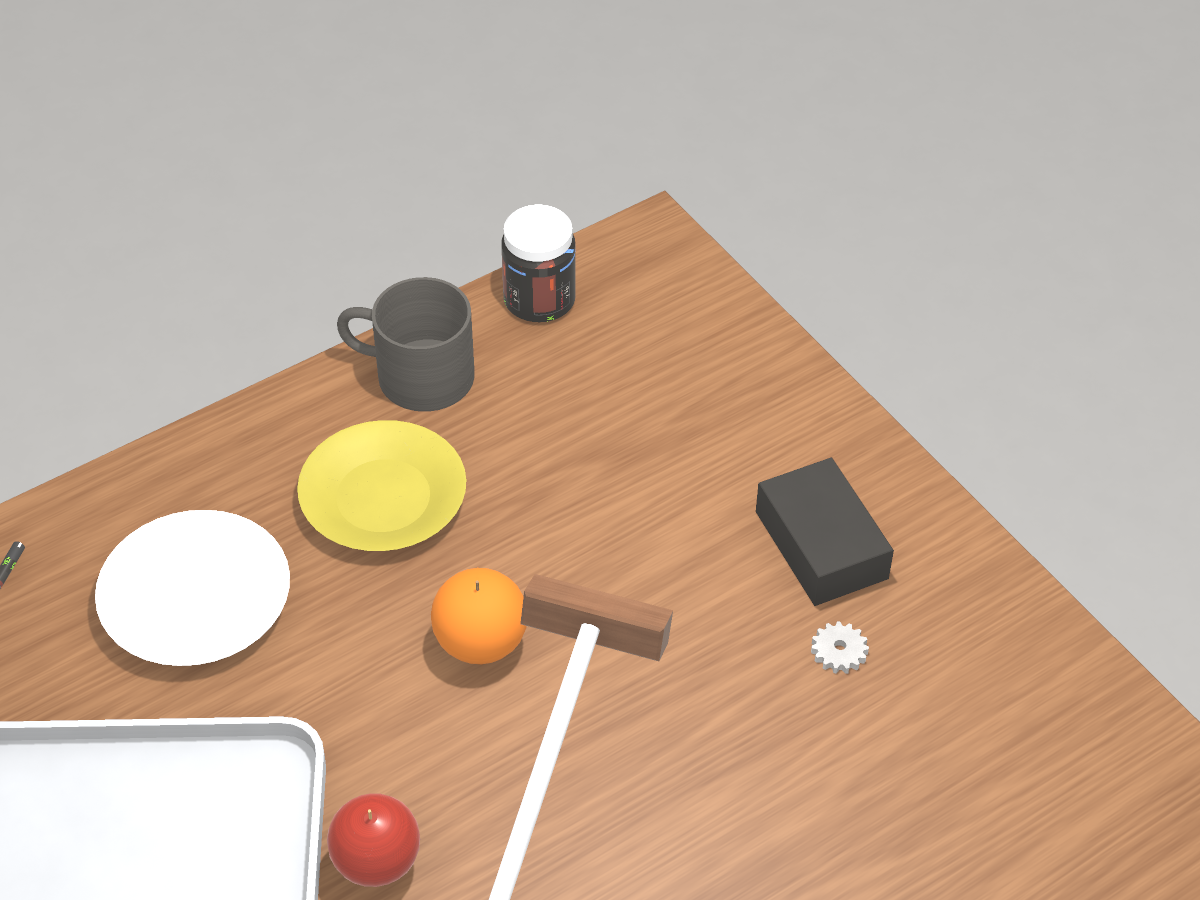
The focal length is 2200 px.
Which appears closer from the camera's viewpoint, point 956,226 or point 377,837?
point 377,837

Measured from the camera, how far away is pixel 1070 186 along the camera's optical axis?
3.503 metres

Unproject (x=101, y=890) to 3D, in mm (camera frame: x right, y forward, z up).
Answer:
(-372, 1640, -329)

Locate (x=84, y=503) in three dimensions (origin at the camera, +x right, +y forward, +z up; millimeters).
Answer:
(-441, 1880, -46)

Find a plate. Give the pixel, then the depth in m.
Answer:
[192, 587], 1.819 m

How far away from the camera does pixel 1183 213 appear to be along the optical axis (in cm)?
346.5

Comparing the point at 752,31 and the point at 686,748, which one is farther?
the point at 752,31

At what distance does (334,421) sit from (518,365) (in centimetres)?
17.5

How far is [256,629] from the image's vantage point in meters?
1.778

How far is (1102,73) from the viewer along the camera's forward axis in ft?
12.073

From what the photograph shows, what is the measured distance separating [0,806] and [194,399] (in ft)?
5.124

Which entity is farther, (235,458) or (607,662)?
(235,458)

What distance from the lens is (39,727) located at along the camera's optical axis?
5.613ft

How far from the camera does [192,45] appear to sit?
12.180 feet

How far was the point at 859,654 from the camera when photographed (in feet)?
5.825

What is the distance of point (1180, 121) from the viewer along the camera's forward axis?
360.4 cm

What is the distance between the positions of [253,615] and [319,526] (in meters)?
0.098

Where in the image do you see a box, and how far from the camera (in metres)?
[823, 531], 1.814 metres

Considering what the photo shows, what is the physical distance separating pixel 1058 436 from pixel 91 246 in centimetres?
149.7
